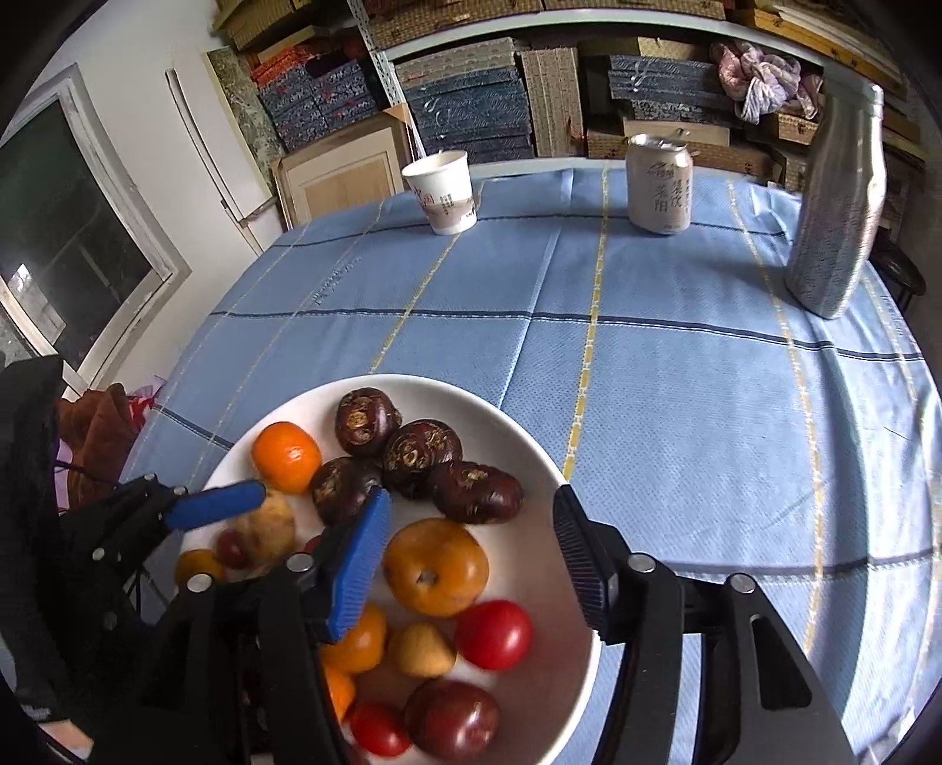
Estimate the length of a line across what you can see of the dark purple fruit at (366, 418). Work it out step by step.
Physical span ≈ 4.0 cm
Endpoints: (345, 450), (384, 392)
Span in the image = √((384 − 345)² + (450 − 392)²) = 70 px
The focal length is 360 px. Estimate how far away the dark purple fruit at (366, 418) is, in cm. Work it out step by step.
Distance = focal length × physical span ÷ span in the image = 360 × 4.0 ÷ 70 = 20.6 cm
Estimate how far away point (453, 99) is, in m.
0.88
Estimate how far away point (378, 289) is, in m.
0.35
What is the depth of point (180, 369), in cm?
37.6
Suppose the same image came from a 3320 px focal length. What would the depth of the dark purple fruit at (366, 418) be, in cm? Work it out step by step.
Distance = focal length × physical span ÷ span in the image = 3320 × 4.0 ÷ 70 = 189.7 cm
